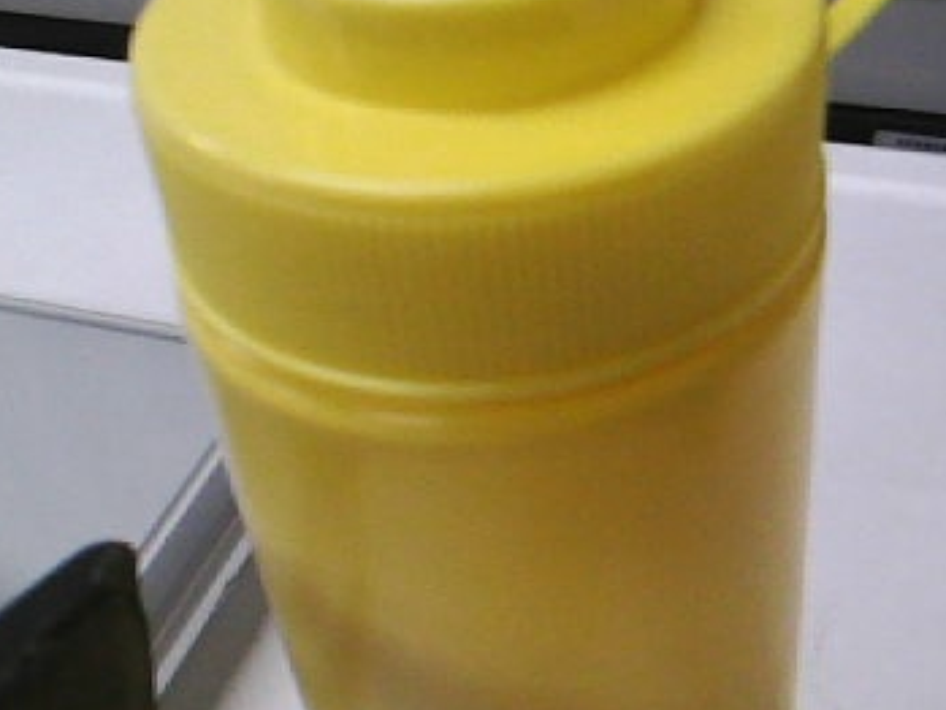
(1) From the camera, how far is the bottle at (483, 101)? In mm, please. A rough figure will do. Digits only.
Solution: 99
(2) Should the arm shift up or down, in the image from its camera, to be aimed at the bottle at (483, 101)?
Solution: up
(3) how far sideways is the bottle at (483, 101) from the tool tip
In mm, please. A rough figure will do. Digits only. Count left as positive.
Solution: 9
